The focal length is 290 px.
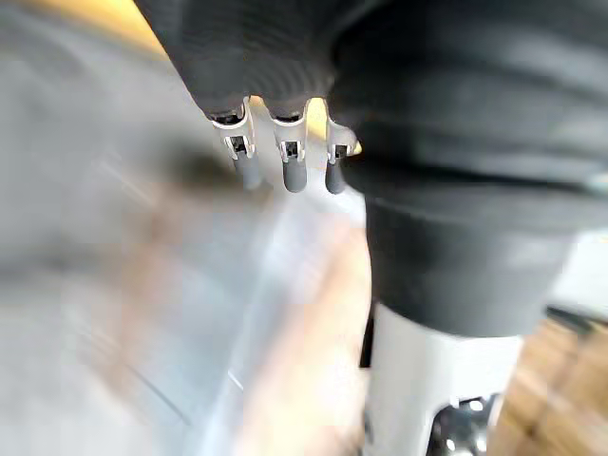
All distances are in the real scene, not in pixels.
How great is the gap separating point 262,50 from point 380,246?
0.06m

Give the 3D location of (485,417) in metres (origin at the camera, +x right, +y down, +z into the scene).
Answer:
(0.036, 0.038, 0.061)

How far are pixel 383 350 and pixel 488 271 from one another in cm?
2.9

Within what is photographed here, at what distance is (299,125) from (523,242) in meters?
0.10

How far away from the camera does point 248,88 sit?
0.09m

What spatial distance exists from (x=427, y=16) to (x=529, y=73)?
1.7 centimetres

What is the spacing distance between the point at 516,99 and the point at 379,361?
57 mm

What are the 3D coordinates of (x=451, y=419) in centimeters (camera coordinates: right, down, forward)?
(2.9, 3.8, 6.1)

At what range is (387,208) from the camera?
60 millimetres

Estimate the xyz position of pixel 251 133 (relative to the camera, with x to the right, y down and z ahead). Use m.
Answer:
(-0.030, -0.051, 0.140)

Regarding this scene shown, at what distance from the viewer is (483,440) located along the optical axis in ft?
0.20

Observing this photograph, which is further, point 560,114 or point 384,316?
point 384,316

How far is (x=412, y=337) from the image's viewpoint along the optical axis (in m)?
0.06

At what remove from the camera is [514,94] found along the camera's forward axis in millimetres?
42

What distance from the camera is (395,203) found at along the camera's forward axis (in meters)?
0.06

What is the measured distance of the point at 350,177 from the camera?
0.07 m

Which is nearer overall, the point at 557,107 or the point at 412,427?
the point at 557,107

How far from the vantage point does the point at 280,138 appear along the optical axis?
0.14m

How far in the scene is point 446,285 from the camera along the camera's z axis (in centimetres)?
5.5

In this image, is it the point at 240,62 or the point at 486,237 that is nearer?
the point at 486,237
